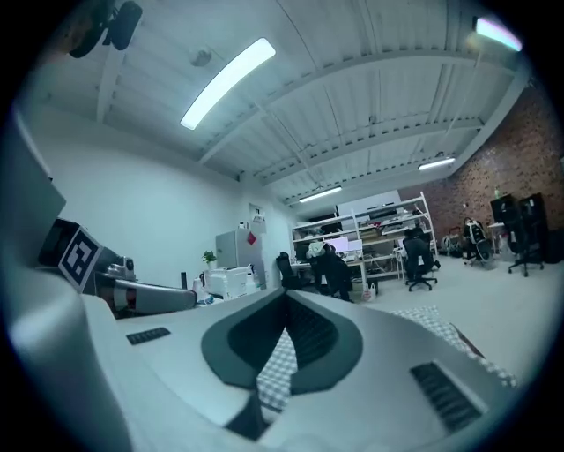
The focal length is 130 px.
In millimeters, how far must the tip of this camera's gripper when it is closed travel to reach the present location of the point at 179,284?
1933

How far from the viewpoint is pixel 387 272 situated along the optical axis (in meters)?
2.715

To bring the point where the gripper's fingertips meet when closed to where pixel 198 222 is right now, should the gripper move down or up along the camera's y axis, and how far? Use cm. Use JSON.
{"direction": "up", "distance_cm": 9.4}

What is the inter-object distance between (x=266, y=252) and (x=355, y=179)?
314.6 centimetres

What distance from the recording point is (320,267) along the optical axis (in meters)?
2.082

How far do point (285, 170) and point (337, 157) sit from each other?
1108 millimetres

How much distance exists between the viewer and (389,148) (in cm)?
216.6

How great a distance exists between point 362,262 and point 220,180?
3087 millimetres

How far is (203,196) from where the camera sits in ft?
6.217

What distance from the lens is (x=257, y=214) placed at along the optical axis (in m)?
2.688

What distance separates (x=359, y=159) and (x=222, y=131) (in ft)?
9.292

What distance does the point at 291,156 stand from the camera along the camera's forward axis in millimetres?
2422

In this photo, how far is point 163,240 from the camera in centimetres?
128.8

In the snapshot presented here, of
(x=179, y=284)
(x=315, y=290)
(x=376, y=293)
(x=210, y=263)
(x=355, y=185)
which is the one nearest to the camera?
(x=210, y=263)

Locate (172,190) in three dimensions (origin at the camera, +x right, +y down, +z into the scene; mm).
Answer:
(-1550, -478, 1472)

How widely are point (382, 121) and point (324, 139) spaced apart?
1.046 m

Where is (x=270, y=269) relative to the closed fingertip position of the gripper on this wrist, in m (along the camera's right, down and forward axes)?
(-0.284, 0.881, 2.540)

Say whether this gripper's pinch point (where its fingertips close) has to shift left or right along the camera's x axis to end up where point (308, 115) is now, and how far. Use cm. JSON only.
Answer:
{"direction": "right", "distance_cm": 35.9}

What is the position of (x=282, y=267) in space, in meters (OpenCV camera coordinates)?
(-0.037, 0.938, 2.779)

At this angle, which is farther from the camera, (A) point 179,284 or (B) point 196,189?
(B) point 196,189

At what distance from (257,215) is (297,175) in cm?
142.3

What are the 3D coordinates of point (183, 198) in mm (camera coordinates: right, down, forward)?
(-1448, -383, 1613)

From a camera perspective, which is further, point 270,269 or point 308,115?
point 270,269

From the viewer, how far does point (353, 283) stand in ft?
8.466

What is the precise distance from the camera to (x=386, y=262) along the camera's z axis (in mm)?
2944

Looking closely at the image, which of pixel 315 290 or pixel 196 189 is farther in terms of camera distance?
pixel 315 290

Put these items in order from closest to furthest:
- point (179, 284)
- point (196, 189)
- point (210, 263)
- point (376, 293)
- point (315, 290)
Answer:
point (210, 263)
point (179, 284)
point (196, 189)
point (376, 293)
point (315, 290)
